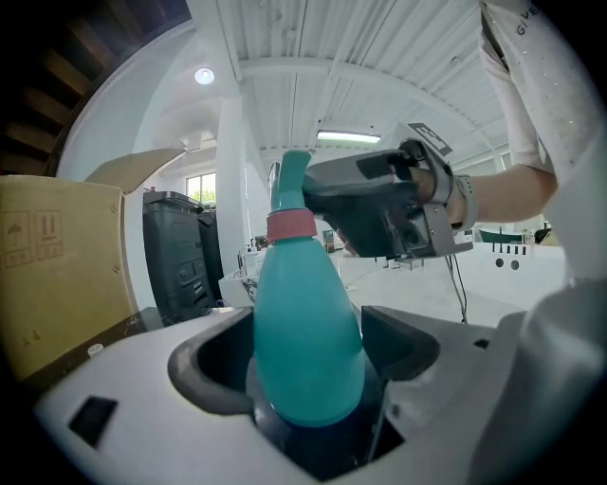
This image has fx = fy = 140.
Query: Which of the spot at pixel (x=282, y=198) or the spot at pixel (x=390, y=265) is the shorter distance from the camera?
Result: spot at pixel (x=282, y=198)
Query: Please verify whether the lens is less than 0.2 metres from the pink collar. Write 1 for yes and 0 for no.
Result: 1
